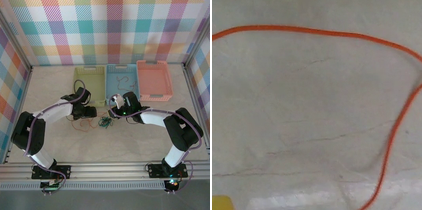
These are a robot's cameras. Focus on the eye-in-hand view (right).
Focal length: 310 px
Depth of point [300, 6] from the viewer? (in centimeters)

about 12.3 centimeters

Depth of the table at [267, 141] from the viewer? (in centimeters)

about 13.5 centimeters

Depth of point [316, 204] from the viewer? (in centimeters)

about 14.4 centimeters

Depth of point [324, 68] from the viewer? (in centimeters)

about 13.0 centimeters

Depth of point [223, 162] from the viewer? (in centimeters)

about 13.5 centimeters

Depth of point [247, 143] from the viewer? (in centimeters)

about 13.4 centimeters

